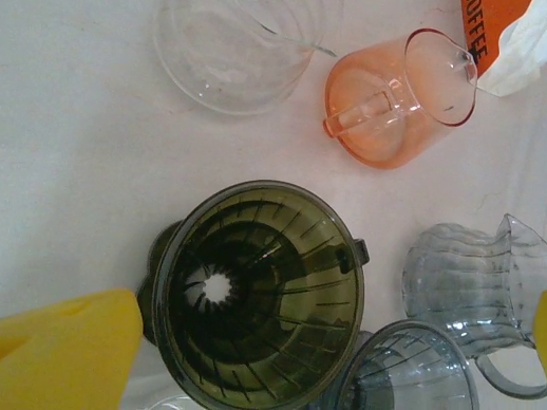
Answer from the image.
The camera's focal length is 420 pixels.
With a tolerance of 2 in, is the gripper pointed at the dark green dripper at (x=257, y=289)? nope
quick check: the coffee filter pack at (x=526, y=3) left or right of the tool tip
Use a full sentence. With the gripper as reference, the coffee filter pack at (x=526, y=3) sits to the right.
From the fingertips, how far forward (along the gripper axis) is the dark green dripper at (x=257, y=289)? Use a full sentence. The approach depth from the fingertips to the dark green dripper at (x=257, y=289) is about 4.9 in.
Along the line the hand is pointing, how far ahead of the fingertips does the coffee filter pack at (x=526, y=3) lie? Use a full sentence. In the pointing direction, the distance still to close between the jaws and the coffee filter pack at (x=526, y=3) is 13.9 in.
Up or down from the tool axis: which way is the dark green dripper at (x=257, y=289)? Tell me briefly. Move the gripper down.
